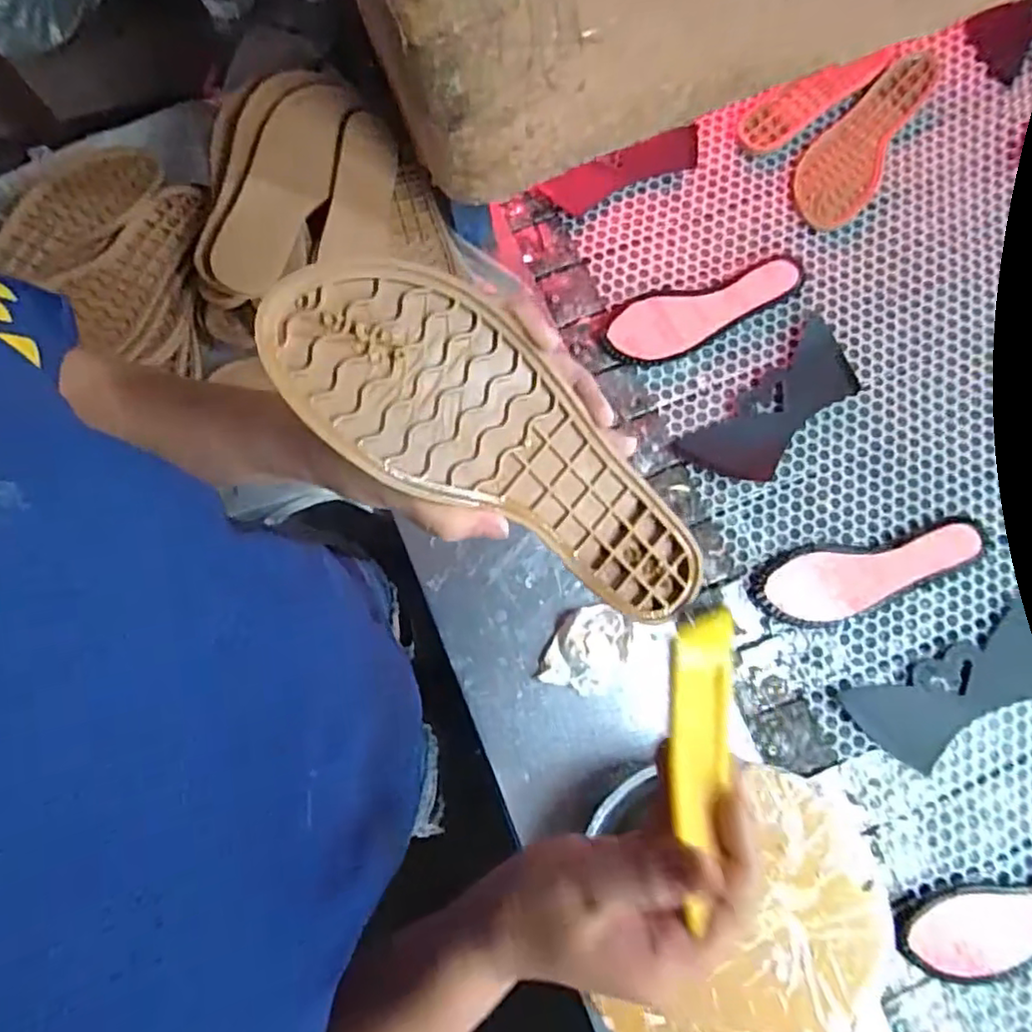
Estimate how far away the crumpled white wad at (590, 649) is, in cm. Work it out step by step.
Opposite edges: (606, 605), (564, 687)
Real size ~ 8.7 cm
Size in pixels = sqrt((606 - 564)**2 + (687 - 605)**2) = 92 px
Focal length ~ 640 px
Distance = focal length * real size / size in pixels = 640 * 8.7 / 92 = 60.5 cm
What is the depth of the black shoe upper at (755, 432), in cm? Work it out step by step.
Opposite edges: (687, 461), (831, 328)
Real size ~ 21.1 cm
Size in pixels = sqrt((831 - 687)**2 + (461 - 328)**2) = 196 px
Distance = focal length * real size / size in pixels = 640 * 21.1 / 196 = 68.9 cm
